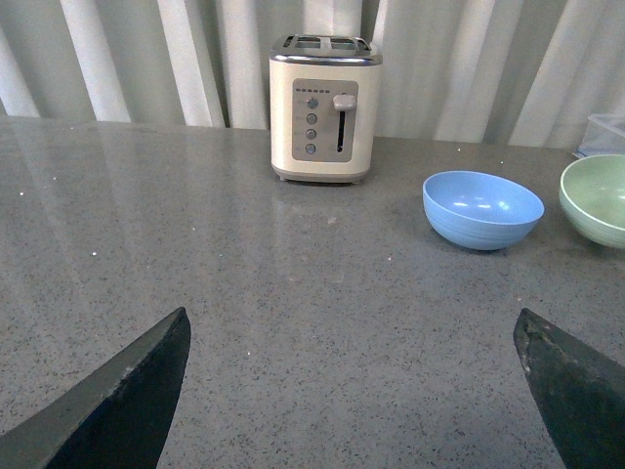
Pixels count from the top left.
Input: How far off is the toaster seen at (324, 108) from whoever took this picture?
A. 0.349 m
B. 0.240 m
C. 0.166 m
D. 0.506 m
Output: D
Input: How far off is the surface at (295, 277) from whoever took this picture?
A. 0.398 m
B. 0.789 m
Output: A
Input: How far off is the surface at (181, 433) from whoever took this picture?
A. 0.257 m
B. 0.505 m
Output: A
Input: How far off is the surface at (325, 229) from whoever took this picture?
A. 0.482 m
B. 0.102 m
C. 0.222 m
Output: A
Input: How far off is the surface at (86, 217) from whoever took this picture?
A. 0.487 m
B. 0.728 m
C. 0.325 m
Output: A
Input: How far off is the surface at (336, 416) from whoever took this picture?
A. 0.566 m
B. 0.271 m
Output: B
